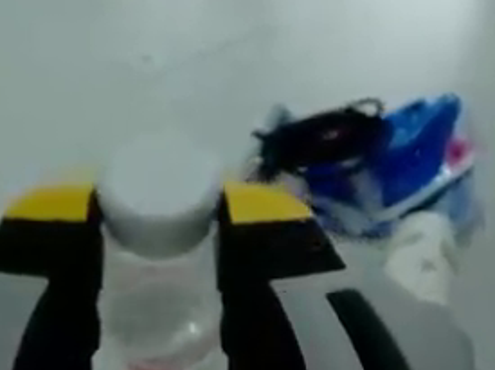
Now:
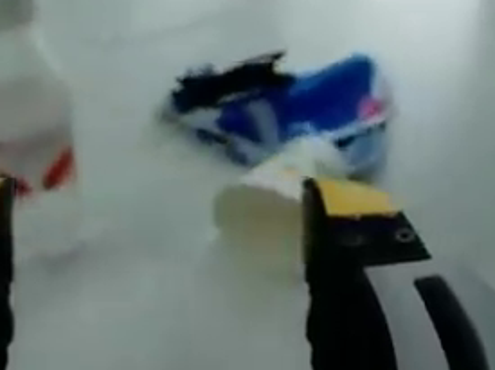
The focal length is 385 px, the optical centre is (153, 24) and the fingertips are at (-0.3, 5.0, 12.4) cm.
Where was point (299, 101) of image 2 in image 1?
[399, 158]
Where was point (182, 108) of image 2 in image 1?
[268, 173]
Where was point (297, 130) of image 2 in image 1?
[399, 191]
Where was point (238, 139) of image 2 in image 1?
[339, 204]
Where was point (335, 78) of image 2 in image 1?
[429, 125]
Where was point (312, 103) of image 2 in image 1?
[410, 158]
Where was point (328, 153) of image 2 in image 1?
[445, 228]
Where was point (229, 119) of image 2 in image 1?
[328, 184]
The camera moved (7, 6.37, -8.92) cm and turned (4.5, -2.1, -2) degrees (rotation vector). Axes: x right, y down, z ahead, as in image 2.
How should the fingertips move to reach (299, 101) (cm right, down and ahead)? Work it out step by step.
In image 1: (399, 158)
Lens distortion: too large to triangulate
Estimated depth ≈ 31.9 cm
Right of the camera ≈ 13.0 cm
Down from the camera ≈ 6.8 cm
From the fingertips = (right, down, depth) - fingertips = (13.0, 6.8, 31.9) - (-0.3, 5.0, 12.4) = (13.3, 1.8, 19.5) cm
If I closed now, would that point be between the fingertips? no
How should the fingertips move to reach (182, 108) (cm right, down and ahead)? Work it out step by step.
In image 1: (268, 173)
Lens distortion: too large to triangulate
Estimated depth ≈ 34.3 cm
Right of the camera ≈ 2.7 cm
Down from the camera ≈ 7.7 cm
From the fingertips = (right, down, depth) - fingertips = (2.7, 7.7, 34.3) - (-0.3, 5.0, 12.4) = (3.0, 2.7, 21.9) cm
If I closed now, would that point be between the fingertips? no
